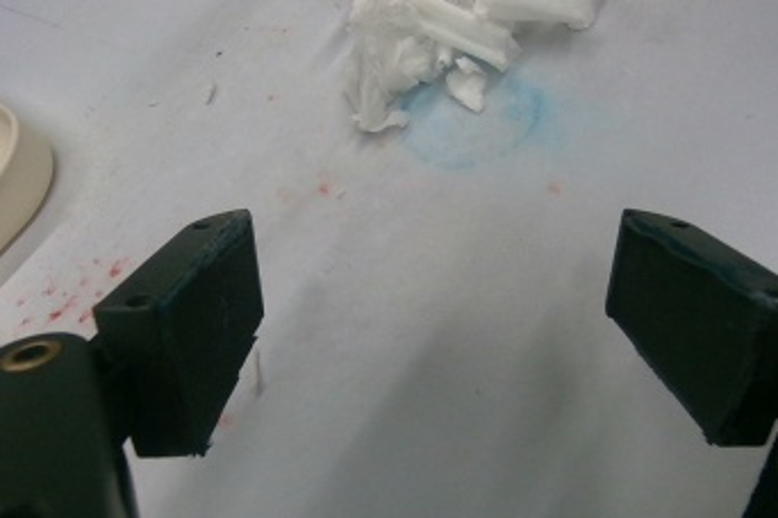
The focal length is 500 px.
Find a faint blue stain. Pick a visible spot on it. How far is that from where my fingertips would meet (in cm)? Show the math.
Where the fingertips would meet: at (431, 251), depth: about 10.8 cm
Faint blue stain: at (458, 139), depth: about 15.4 cm
Ahead = object depth - fingertip depth = 15.4 - 10.8 = 4.6 cm
Right of the fingertips: about 1.0 cm
Down from the fingertips: about -3.7 cm
Straight-line distance = sqrt(ahead^2 + right^2 + down^2) = sqrt(4.6^2 + 1.0^2 + (-3.7)^2) = 6.0 cm
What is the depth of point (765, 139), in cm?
12.8
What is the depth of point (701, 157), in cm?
13.0
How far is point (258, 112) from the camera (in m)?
0.184
